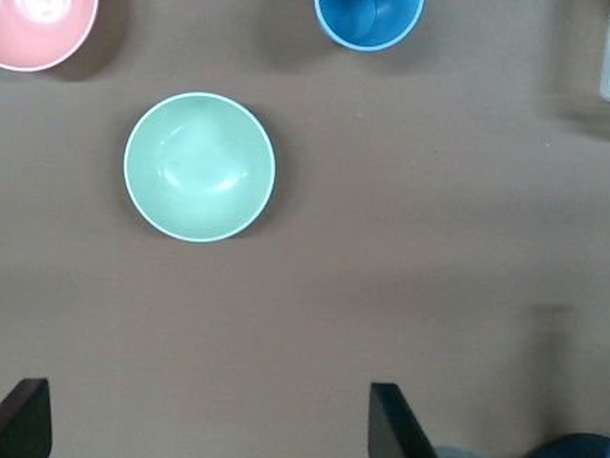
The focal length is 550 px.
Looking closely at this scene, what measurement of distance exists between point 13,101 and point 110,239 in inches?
6.53

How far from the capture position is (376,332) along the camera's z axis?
59.2 centimetres

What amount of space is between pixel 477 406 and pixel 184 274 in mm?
349

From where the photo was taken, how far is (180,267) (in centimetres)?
55.7

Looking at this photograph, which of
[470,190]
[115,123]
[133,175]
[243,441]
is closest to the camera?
[133,175]

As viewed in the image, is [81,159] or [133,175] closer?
[133,175]

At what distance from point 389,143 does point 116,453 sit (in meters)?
0.448

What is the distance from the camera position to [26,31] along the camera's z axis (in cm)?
47.2

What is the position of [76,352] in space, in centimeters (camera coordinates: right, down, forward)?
(-24.4, 13.2, 57.0)

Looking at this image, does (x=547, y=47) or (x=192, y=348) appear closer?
(x=547, y=47)

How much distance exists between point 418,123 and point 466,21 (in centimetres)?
10.4

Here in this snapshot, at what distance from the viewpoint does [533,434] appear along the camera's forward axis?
2.096 ft

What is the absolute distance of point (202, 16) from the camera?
49.8cm

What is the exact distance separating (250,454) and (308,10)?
0.473m

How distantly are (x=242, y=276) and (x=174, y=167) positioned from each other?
5.22 inches

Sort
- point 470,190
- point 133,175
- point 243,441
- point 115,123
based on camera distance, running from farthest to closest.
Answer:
1. point 243,441
2. point 470,190
3. point 115,123
4. point 133,175

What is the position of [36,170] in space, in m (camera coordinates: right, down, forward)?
(-0.268, -0.058, 0.519)

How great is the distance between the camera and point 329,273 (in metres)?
0.572

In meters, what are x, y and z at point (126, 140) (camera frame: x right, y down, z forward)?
(-0.176, -0.087, 0.521)

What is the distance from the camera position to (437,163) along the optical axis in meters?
0.552

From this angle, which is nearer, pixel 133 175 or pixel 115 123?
pixel 133 175

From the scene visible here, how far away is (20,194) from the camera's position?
523 mm

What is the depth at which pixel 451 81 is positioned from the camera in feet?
1.748
